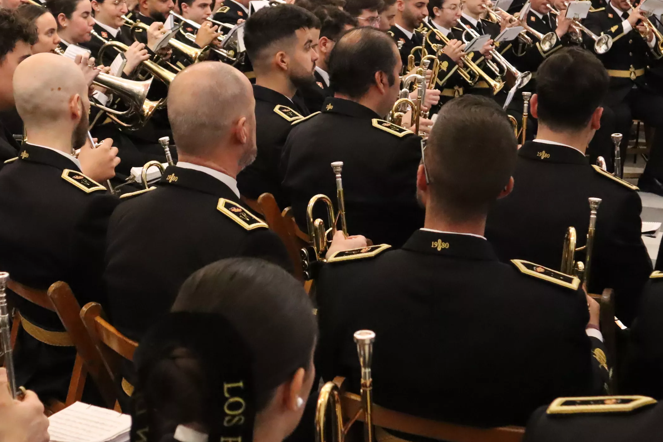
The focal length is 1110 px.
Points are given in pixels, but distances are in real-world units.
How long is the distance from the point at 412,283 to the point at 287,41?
9.14 ft

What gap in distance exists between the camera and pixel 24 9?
487 cm

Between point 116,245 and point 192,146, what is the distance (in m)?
0.36

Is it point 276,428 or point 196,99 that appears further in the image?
point 196,99

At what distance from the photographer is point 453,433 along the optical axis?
95.9 inches

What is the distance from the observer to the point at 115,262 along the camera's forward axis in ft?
10.1

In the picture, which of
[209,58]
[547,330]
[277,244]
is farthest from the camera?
[209,58]

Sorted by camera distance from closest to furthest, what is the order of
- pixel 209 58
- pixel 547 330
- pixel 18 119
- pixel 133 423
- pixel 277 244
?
pixel 133 423, pixel 547 330, pixel 277 244, pixel 18 119, pixel 209 58

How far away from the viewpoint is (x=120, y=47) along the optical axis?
6.38 metres

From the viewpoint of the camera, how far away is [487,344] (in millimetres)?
2455

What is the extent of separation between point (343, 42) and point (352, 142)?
476 mm

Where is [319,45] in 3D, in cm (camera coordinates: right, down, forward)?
(-7, -99, 625)

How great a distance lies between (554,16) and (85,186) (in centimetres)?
619

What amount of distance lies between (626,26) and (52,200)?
606 centimetres

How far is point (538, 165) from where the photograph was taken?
12.1ft

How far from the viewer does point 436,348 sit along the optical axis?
247cm

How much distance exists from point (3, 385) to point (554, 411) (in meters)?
1.05

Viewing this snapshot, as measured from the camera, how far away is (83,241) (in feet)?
11.2

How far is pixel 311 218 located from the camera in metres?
3.91

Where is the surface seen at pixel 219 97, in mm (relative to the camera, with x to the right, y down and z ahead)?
(-323, -356, 3175)

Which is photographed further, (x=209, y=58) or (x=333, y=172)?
(x=209, y=58)

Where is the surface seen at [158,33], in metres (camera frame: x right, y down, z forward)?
(-1.03, -1.12, 6.51)

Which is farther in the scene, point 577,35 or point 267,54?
point 577,35
